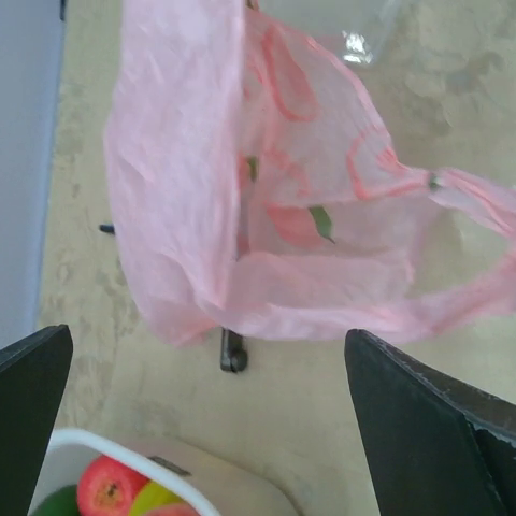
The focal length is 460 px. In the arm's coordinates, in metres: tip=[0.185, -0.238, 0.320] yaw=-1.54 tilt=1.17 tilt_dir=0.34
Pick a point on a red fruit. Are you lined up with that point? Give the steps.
Red fruit: at (111, 483)
Where the gripper would land if it went straight down: (428, 357)
Gap right in the picture ≈ -0.245 m
Gap up in the picture ≈ -0.109 m
Picture right, in the arm's axes = (cos(yaw), sin(yaw)) = (cos(-1.54), sin(-1.54)) = (0.031, -1.000)
Picture up, in the arm's axes = (-sin(yaw), cos(yaw)) = (1.000, 0.031)
Move = gap right * picture right + gap up * picture up = -0.245 * (0.031, -1.000) + (-0.109) * (1.000, 0.031) = (-0.117, 0.242) m
New position = tip + move = (0.185, -0.238) + (-0.117, 0.242) = (0.068, 0.004) m
Distance to move = sqrt((-0.117)^2 + 0.242^2) = 0.269 m
Lined up (within 0.02 m)? 0.269 >= 0.02, so no
